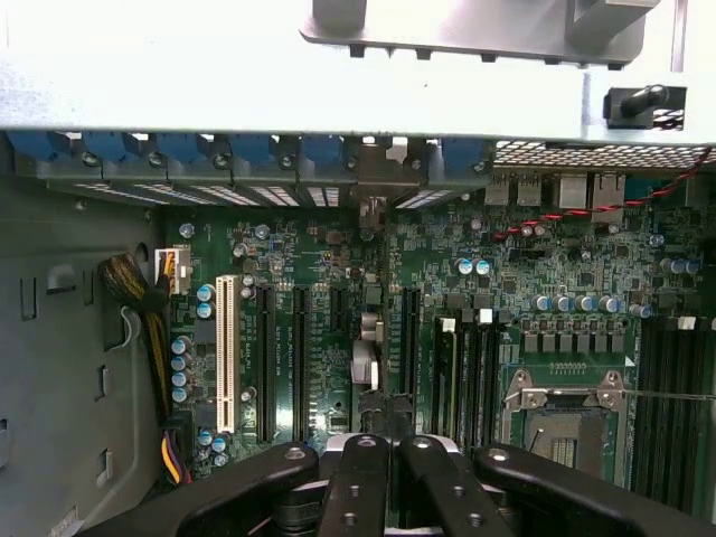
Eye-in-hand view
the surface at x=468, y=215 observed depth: 25.0 centimetres.
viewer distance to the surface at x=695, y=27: 26.9 centimetres.
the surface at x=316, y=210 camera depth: 24.7 centimetres.
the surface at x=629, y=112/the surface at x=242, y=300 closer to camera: The surface at x=629, y=112.
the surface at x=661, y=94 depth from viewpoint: 9.6 centimetres.
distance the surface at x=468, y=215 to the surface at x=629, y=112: 15.0 centimetres.
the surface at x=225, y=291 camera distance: 23.5 centimetres.
